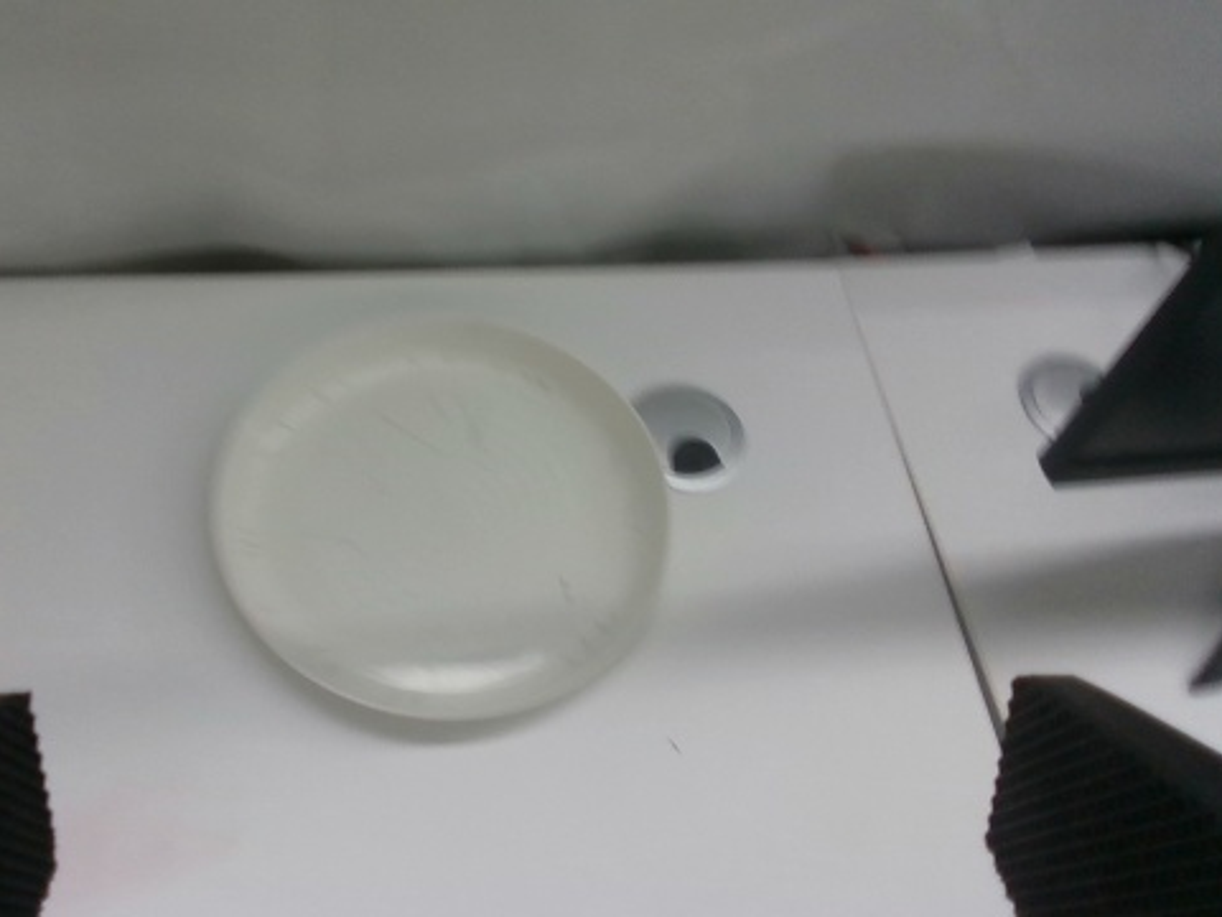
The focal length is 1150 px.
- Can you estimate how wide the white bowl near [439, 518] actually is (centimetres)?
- 18.3 centimetres.
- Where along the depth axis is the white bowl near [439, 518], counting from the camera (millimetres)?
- 473 millimetres.
